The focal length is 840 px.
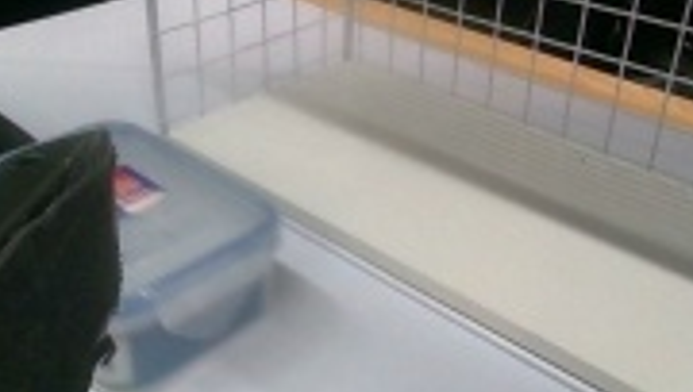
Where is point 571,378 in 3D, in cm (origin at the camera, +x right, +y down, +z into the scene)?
(8.5, 6.9, 32.3)

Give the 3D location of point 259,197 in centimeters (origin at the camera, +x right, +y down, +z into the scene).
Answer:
(-3.4, 0.0, 33.0)

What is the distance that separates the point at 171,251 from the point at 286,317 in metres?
0.072

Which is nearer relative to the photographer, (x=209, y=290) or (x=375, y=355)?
(x=209, y=290)

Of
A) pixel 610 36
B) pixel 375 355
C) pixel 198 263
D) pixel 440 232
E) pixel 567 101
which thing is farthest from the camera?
pixel 610 36

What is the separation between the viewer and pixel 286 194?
0.412 m

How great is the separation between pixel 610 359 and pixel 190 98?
0.319 m

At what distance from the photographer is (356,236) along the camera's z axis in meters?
0.381

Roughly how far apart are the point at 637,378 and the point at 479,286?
73mm

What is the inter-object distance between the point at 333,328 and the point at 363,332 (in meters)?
0.013

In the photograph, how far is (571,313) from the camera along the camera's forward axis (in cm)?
34.0

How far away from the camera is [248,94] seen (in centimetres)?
54.0

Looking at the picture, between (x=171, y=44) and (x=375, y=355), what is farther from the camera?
(x=171, y=44)

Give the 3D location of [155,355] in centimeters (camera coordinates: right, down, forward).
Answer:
(-7.0, 5.8, 30.9)

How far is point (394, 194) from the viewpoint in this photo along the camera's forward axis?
414mm

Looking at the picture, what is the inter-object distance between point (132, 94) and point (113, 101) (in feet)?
0.053

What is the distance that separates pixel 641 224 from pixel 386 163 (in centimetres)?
12.8

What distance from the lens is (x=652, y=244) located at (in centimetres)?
38.3

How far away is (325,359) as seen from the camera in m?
0.333

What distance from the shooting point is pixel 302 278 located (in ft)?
1.238

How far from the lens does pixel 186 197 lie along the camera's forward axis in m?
0.332

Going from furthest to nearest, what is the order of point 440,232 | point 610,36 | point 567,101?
point 610,36, point 567,101, point 440,232
